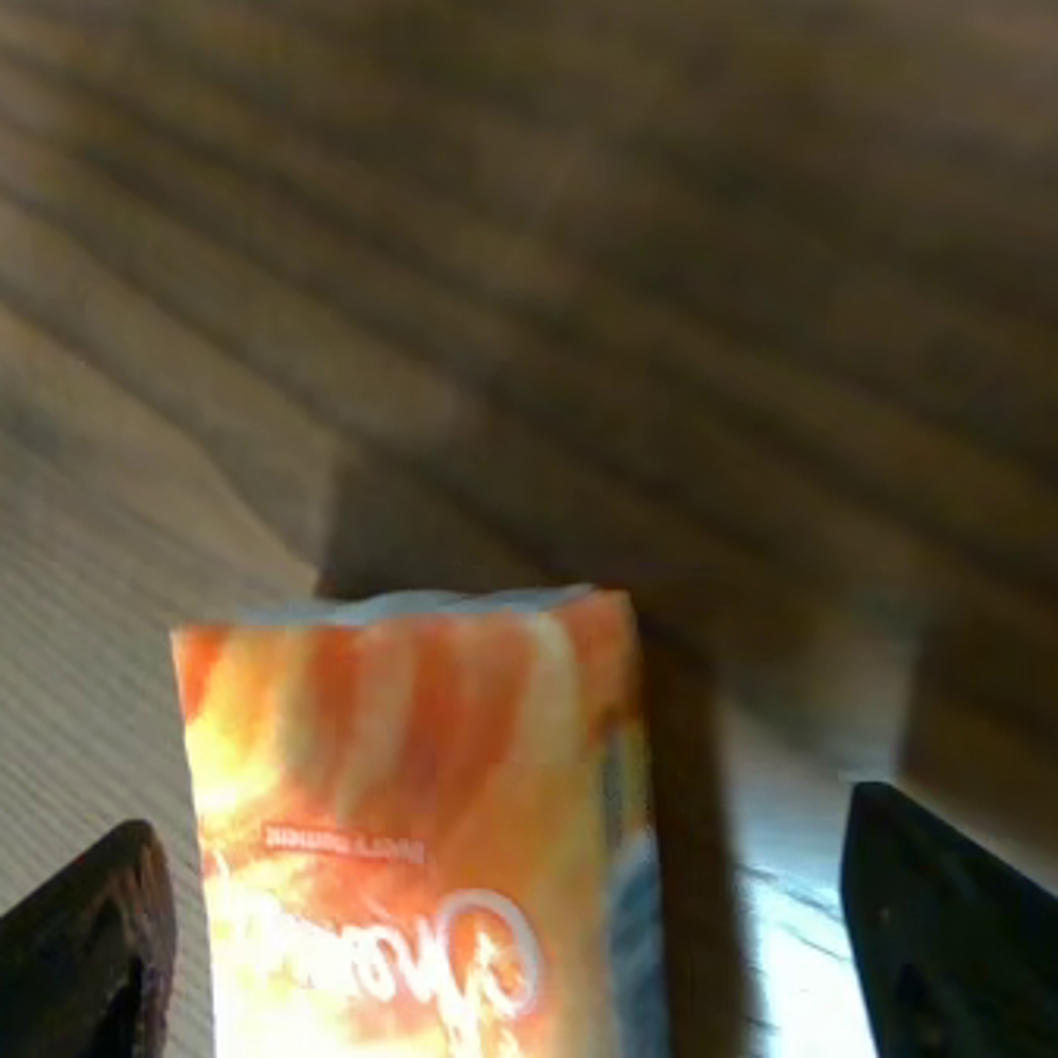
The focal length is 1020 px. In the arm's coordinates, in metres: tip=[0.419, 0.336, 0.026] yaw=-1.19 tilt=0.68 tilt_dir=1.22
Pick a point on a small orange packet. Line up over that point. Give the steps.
Small orange packet: pixel (412, 723)
Spot straight below the gripper: (477, 892)
Offset right in the image ≈ -0.008 m
Offset up in the image ≈ 0.015 m
Image right, in the arm's axes = (cos(yaw), sin(yaw)) = (cos(-1.19), sin(-1.19)) = (0.372, -0.928)
Image up, in the arm's axes = (-sin(yaw), cos(yaw)) = (0.928, 0.372)
Move = offset right × image right + offset up × image up = -0.008 × (0.372, -0.928) + 0.015 × (0.928, 0.372) = (0.011, 0.013) m
Target = tip + move = (0.419, 0.336) + (0.011, 0.013) = (0.430, 0.349) m
Length of the move = √(0.011² + 0.013²) = 0.017 m
Already lined up (within 0.02 m)? 0.017 < 0.02, so yes
